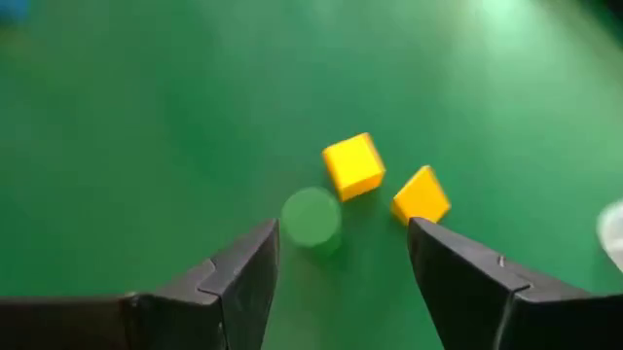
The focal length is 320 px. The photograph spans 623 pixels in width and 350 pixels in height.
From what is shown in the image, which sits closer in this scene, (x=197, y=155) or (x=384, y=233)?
(x=384, y=233)

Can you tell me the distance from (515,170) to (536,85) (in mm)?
77

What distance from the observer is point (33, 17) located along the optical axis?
317mm

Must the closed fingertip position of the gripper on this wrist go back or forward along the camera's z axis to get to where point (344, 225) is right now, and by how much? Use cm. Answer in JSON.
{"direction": "forward", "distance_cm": 11.3}

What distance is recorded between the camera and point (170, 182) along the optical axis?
244 mm

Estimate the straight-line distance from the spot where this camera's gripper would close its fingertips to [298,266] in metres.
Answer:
0.117

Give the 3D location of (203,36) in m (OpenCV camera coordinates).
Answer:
(-0.105, -0.129, 0.291)

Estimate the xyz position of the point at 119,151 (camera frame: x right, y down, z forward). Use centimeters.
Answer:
(-16.2, -2.1, 25.7)

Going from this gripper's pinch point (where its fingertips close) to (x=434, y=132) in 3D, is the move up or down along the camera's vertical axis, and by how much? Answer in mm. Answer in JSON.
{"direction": "up", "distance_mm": 52}

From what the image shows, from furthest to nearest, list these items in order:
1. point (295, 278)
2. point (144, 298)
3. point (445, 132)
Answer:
point (445, 132), point (295, 278), point (144, 298)

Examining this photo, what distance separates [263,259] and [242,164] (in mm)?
168

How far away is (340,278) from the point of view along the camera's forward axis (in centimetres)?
21.1

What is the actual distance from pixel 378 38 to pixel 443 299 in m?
0.245

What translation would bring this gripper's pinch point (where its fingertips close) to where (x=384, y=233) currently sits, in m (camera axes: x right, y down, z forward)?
(0.034, 0.021, 0.109)

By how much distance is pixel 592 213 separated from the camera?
0.212m

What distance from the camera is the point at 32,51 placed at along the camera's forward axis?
0.302m

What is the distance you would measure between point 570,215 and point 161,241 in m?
0.285

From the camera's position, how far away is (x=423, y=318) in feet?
0.652

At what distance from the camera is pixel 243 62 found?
27.7 cm

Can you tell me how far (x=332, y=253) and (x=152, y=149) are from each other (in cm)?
16.6

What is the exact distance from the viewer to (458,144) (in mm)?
236

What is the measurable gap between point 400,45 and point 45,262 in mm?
324

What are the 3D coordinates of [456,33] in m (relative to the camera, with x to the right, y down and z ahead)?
(0.117, -0.122, 0.270)

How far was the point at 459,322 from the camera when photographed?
0.075 meters

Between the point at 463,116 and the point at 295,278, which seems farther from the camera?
the point at 463,116

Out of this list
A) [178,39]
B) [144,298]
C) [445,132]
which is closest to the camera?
[144,298]
